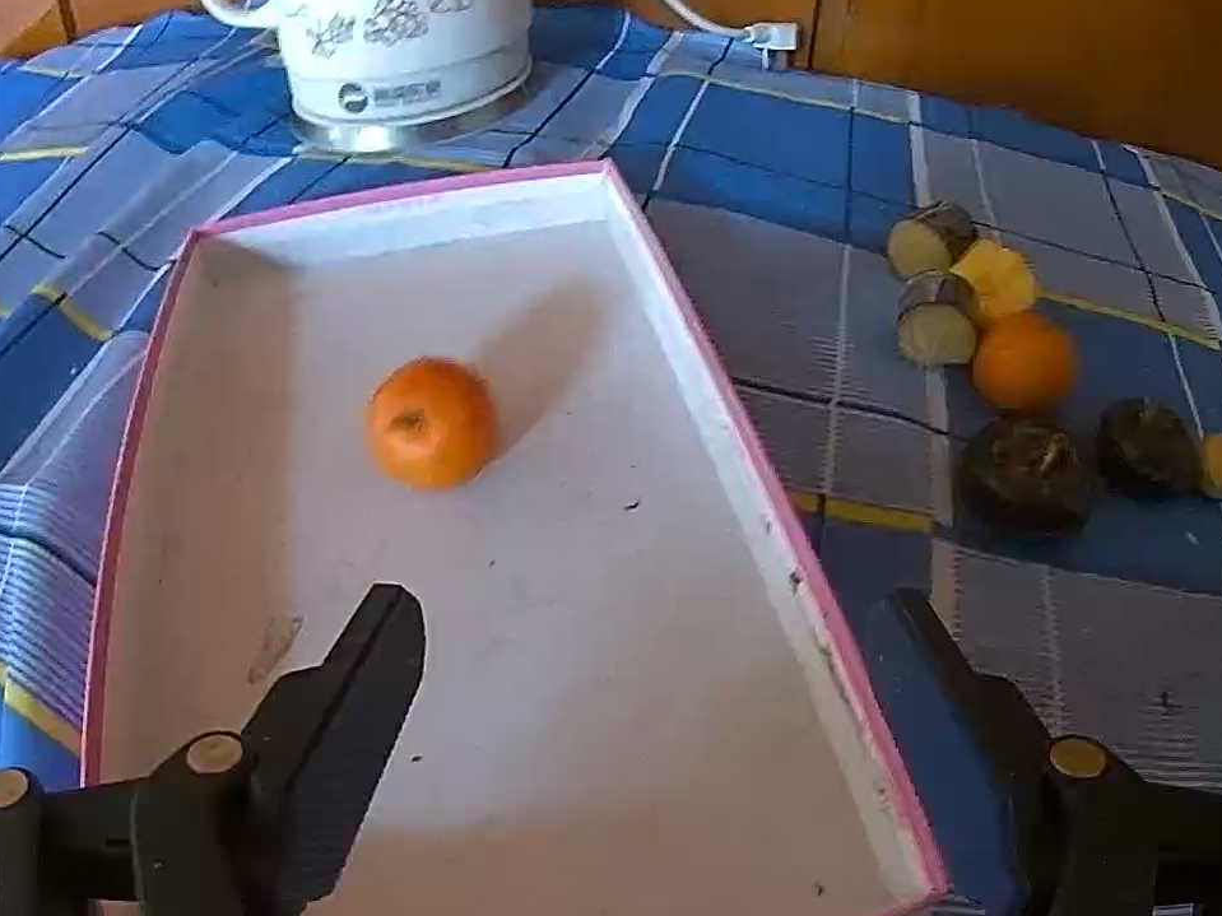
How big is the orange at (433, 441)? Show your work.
True size ≈ 3.9 cm
Opposite edges: (417, 359), (443, 486)
Size in the image = sqrt((443 - 417)^2 + (486 - 359)^2) = 130 px
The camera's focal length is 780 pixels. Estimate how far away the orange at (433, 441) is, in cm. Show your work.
Distance from the camera = focal length * true size / size in the image = 780 * 3.9 / 130 = 23.4 cm
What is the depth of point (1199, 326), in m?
0.336
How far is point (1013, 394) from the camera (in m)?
0.271
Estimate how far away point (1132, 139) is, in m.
0.499
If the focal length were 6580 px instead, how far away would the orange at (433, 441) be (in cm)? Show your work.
Distance from the camera = focal length * true size / size in the image = 6580 * 3.9 / 130 = 197.4 cm
